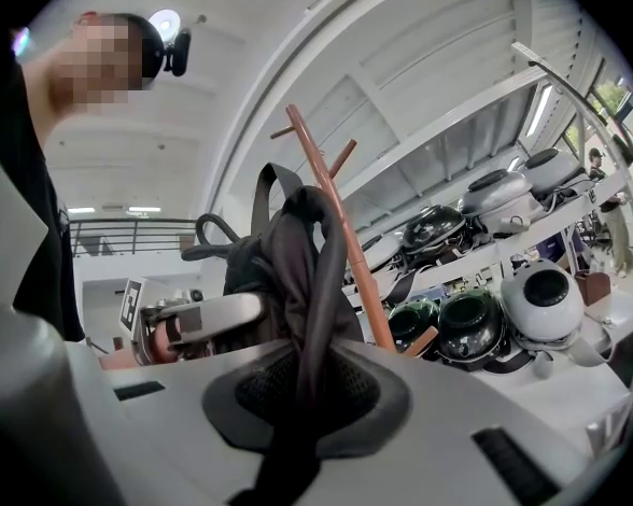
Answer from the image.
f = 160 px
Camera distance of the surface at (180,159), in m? It's about 3.136 m away.
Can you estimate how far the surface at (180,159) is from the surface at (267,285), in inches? About 205.9 in.
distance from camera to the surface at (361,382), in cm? It's about 6.5 cm away.
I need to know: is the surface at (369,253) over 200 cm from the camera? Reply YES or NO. NO
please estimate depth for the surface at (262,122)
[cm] Maybe 97.9 cm.
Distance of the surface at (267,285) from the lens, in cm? Its depth is about 12.2 cm.
